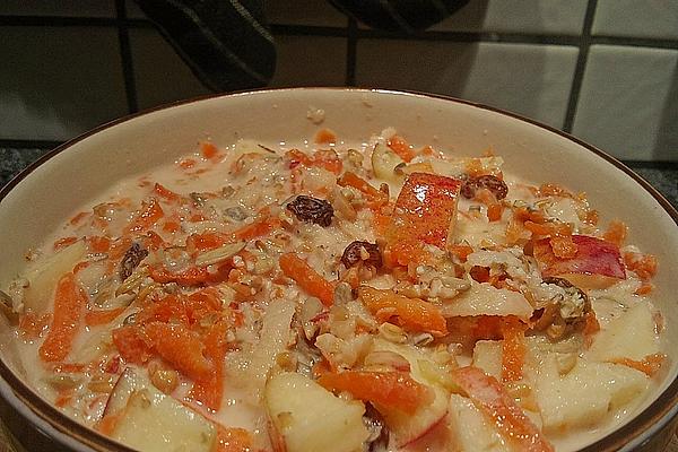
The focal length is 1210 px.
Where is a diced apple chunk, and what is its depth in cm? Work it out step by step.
Location: (583, 392)
Opposite edges: (537, 402), (646, 379)
Size in pixels = sqrt((646 - 537)^2 + (402 - 379)^2) = 111 px
Physical size: about 2.4 cm
Distance from the camera = focal length * physical size / size in pixels = 1210 * 2.4 / 111 = 26.2 cm
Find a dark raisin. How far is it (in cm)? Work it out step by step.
Location: (312, 210)
Opposite edges: (288, 203), (332, 216)
Size in pixels = sqrt((332 - 288)^2 + (216 - 203)^2) = 46 px
Physical size: about 1.2 cm
Distance from the camera = focal length * physical size / size in pixels = 1210 * 1.2 / 46 = 31.6 cm
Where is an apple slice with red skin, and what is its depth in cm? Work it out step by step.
Location: (583, 263)
Opposite edges: (535, 257), (624, 268)
Size in pixels = sqrt((624 - 535)^2 + (268 - 257)^2) = 90 px
Physical size: about 2.2 cm
Distance from the camera = focal length * physical size / size in pixels = 1210 * 2.2 / 90 = 29.6 cm
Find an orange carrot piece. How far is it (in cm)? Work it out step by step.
Location: (379, 388)
Opposite edges: (319, 377), (429, 397)
Size in pixels = sqrt((429 - 319)^2 + (397 - 377)^2) = 112 px
Physical size: about 2.3 cm
Distance from the camera = focal length * physical size / size in pixels = 1210 * 2.3 / 112 = 24.8 cm
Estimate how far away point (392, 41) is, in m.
0.375
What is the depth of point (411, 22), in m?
0.349
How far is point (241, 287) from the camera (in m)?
0.281
